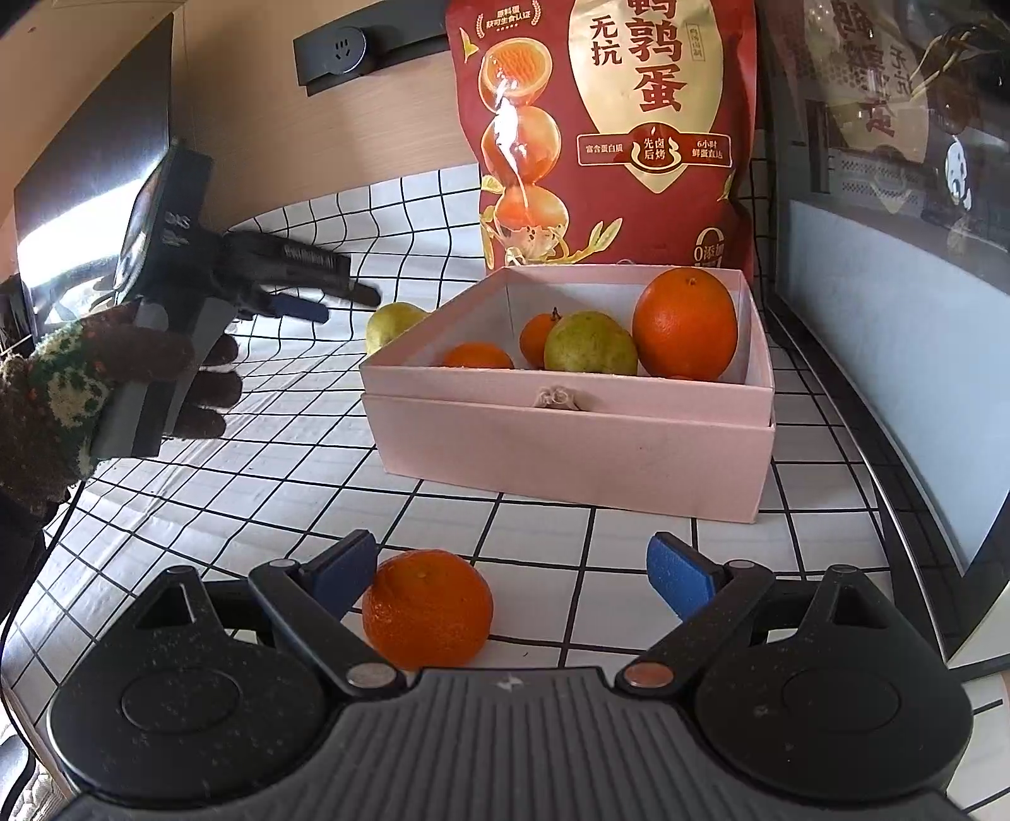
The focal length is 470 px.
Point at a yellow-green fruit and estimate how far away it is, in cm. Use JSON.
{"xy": [587, 340], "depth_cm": 25.7}
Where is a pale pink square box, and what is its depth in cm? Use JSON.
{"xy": [643, 443], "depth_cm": 19.0}
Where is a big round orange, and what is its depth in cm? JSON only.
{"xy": [426, 608], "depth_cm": 13.9}
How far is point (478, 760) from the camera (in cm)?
4.2
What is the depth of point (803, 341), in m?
0.272
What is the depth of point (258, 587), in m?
0.076
